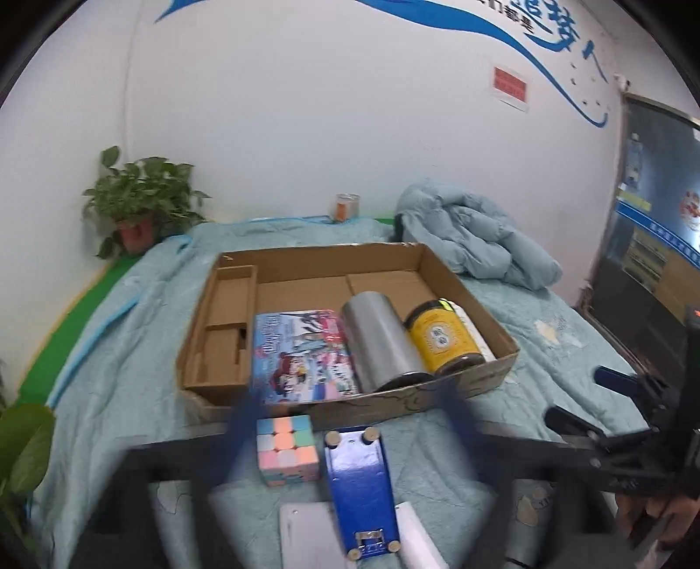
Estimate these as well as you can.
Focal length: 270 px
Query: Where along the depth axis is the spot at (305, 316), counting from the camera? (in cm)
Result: 44.0 centimeters.
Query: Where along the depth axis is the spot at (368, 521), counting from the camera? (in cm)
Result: 19.8 centimeters.
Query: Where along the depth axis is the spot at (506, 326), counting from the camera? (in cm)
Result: 49.7 centimeters.
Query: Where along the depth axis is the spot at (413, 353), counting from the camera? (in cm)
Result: 32.0 centimeters.
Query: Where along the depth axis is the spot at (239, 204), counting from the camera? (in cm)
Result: 94.2 centimeters.
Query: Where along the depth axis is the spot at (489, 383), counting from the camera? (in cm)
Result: 35.4 centimeters.
